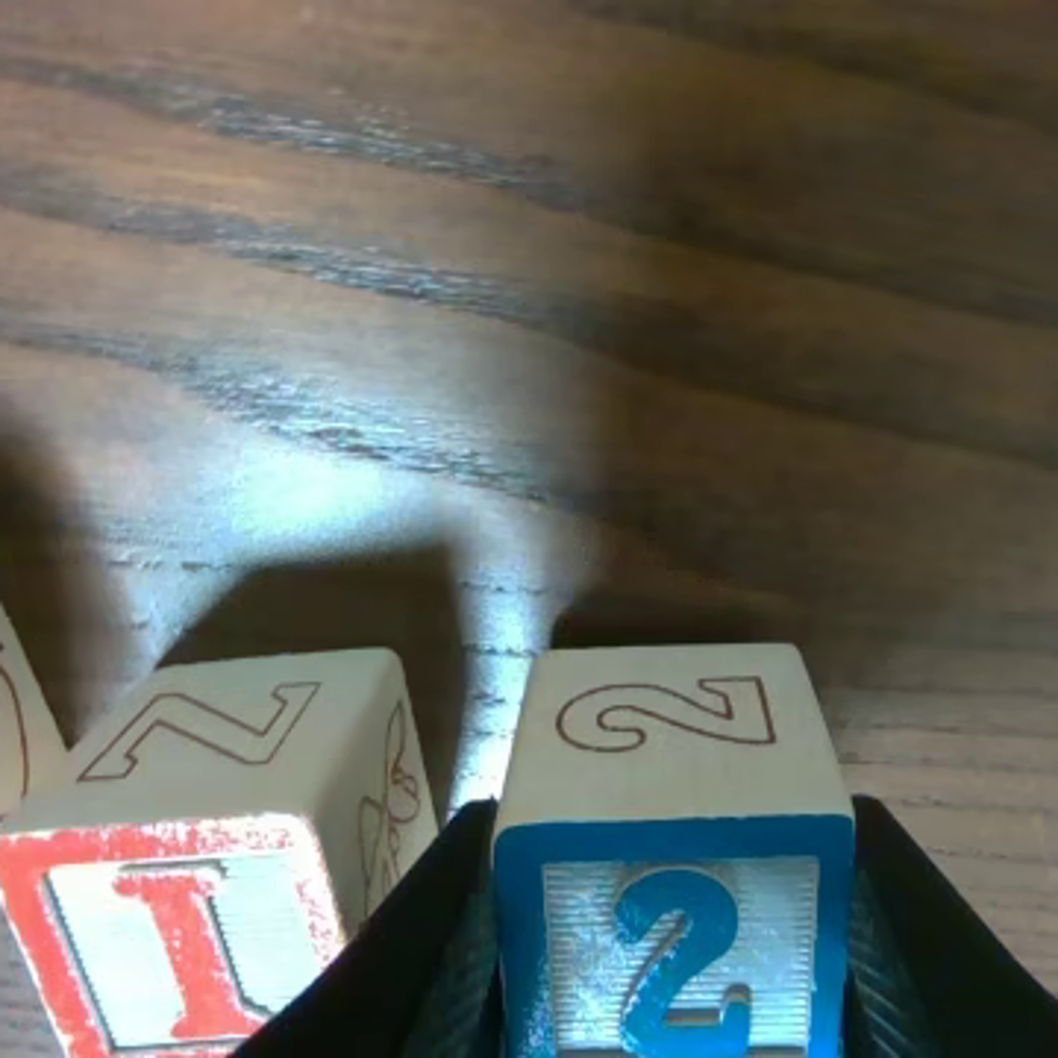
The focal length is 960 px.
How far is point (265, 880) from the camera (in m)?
0.09
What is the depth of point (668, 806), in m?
0.08
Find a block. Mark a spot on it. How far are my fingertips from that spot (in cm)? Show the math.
Where the fingertips would meet: at (656, 875), depth ≈ 9.5 cm
Block: at (677, 824), depth ≈ 7.6 cm
Ahead = object depth − fingertip depth = 7.6 − 9.5 = -1.9 cm
Right of the fingertips ≈ 0.2 cm
Down from the fingertips ≈ -1.1 cm
Distance = √(ahead² + right² + down²) = √((-1.9)² + 0.2² + (-1.1)²) = 2.2 cm
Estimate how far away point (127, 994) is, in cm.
8.9
